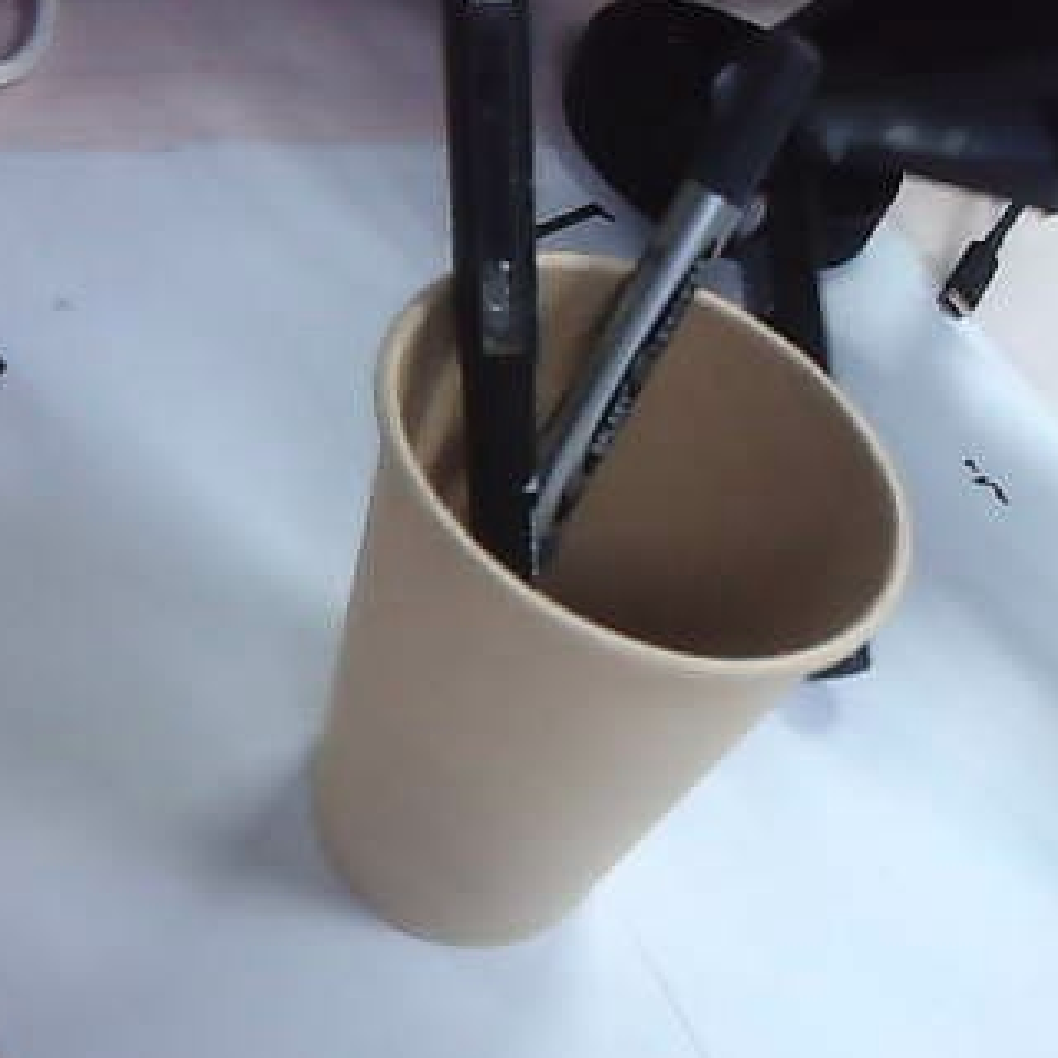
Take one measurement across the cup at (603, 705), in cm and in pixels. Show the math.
Physical size ≈ 8.8 cm
Opposite edges: (572, 904), (658, 362)
Size in pixels = sqrt((658 - 572)^2 + (904 - 362)^2) = 549 px
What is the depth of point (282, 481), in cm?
29.4
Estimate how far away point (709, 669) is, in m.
0.179
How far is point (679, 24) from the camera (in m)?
0.444
